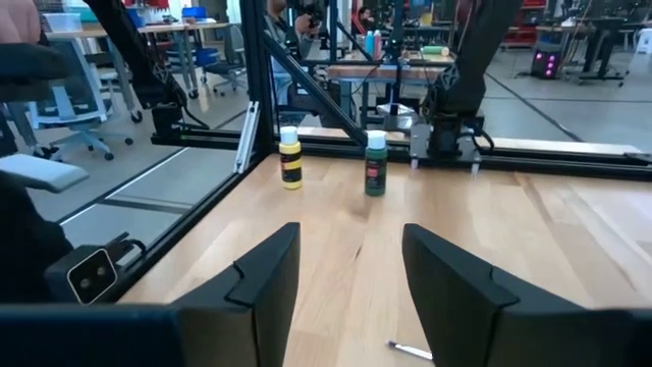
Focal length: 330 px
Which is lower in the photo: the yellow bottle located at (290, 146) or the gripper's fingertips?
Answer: The gripper's fingertips
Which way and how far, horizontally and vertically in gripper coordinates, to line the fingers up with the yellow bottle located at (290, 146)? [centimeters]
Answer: Left 6.5 centimeters, down 7.7 centimeters
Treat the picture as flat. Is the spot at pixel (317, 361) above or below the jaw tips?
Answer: Below
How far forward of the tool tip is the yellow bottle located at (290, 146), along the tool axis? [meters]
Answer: About 0.412 meters
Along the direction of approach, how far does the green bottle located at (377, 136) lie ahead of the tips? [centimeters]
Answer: About 39.1 centimeters
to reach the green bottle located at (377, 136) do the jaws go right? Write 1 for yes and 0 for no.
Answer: 1
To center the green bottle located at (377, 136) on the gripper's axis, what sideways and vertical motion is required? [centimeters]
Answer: Right 6.7 centimeters, down 5.5 centimeters
